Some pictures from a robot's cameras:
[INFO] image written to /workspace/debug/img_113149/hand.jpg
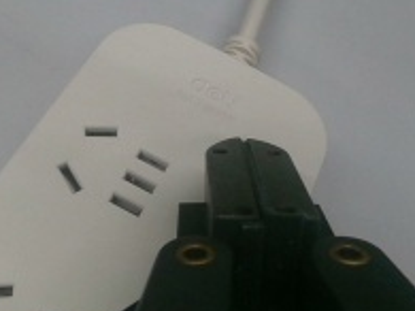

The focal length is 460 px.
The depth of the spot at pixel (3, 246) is 9.9 centimeters.
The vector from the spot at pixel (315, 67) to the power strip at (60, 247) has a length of 12.4 centimeters.
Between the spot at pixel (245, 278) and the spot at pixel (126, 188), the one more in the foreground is the spot at pixel (245, 278).
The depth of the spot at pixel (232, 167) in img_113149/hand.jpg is 9.1 centimeters.
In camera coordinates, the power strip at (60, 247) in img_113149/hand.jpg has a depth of 10.1 centimeters.
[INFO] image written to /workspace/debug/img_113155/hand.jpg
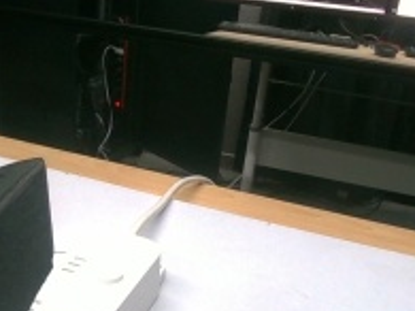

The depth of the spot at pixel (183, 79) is 215.9 centimeters.
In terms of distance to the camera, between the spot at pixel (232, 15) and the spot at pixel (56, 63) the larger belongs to the spot at pixel (232, 15).
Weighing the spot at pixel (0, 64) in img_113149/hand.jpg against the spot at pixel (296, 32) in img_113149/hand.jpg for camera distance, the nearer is the spot at pixel (0, 64) in img_113149/hand.jpg.
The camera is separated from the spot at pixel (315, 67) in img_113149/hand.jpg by 18.3 centimeters.
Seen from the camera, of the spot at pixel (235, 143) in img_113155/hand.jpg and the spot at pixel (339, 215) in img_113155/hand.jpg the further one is the spot at pixel (235, 143) in img_113155/hand.jpg.
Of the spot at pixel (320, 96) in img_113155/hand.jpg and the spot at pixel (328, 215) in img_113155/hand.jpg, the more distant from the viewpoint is the spot at pixel (320, 96) in img_113155/hand.jpg.
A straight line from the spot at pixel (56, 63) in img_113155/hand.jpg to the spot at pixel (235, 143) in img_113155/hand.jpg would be 86.3 centimeters long.
